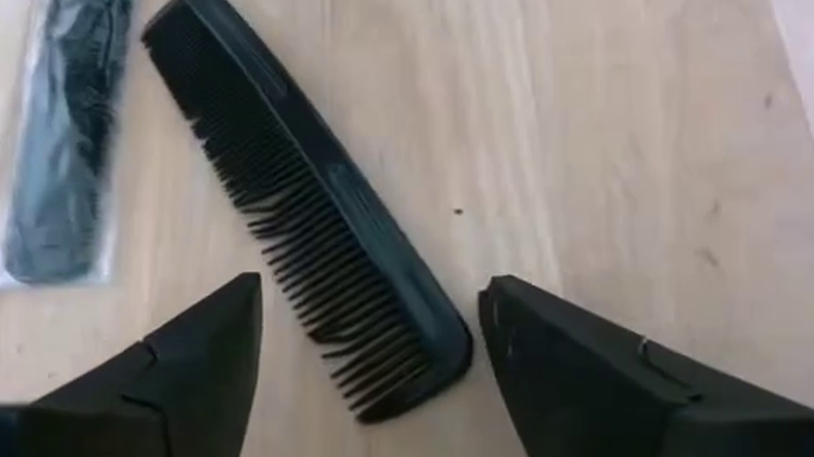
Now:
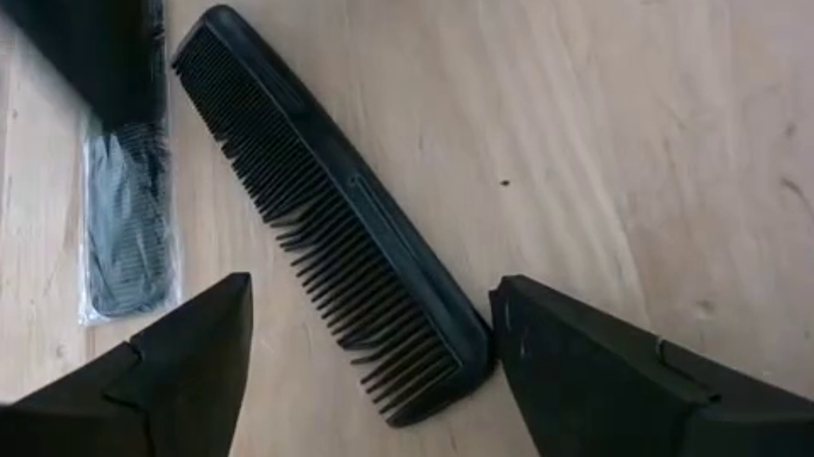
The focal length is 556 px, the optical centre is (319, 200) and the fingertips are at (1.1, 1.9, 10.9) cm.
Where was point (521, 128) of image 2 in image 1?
[481, 163]
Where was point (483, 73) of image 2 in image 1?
[453, 104]
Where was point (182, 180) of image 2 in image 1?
[129, 152]
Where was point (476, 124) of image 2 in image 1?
[439, 151]
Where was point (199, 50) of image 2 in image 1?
[175, 24]
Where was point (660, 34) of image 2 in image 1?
[619, 100]
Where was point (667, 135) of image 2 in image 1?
[610, 193]
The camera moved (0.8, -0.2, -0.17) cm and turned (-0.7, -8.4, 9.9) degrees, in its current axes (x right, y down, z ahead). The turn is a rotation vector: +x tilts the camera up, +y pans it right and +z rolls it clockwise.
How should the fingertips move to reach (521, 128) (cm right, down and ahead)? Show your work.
Match in image 1: (481, 163)
Lens distortion: small
Corrected for the turn = (481, 163) rotated by (0.7, 8.4, -9.9) degrees = (564, 118)
Disparity in x = 564 - 521 = 43 px
Pixels from centre = 564 - 319 = 245 px
Depth = (focal length * move right - pixels from centre * move ahead) / disparity = (556 * 0.8 - 245 * (-0.17)) / 43 = (444.8 - (-41.65)) / 43 = 486.45 / 43 = 11.3 cm
Right of the camera = (x - centre x) * depth / focal length = (521 - 319) * 11.3 / 556 = 4.1 cm
Down from the camera = (y - centre y) * depth / focal length = (128 - 200) * 11.3 / 556 = -1.5 cm
Offset = (right, down, depth) - fingertips = (4.1, -1.5, 11.3) - (1.1, 1.9, 10.9) = (3.0, -3.4, 0.4) cm
Between the fingers? no
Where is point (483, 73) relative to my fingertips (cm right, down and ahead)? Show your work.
Match in image 1: (453, 104)
Lens distortion: small
Corrected for the turn = (453, 104) rotated by (0.7, 8.4, -9.9) degrees = (523, 63)
Disparity in x = 523 - 483 = 40 px
Pixels from centre = 523 - 319 = 204 px
Depth = (focal length * move right - pixels from centre * move ahead) / disparity = (556 * 0.8 - 204 * (-0.17)) / 40 = (444.8 - (-34.68)) / 40 = 479.48 / 40 = 12.0 cm
Right of the camera = (x - centre x) * depth / focal length = (483 - 319) * 12.0 / 556 = 3.5 cm
Down from the camera = (y - centre y) * depth / focal length = (73 - 200) * 12.0 / 556 = -2.7 cm
Offset = (right, down, depth) - fingertips = (3.5, -2.7, 12.0) - (1.1, 1.9, 10.9) = (2.4, -4.6, 1.1) cm
Between the fingers? no
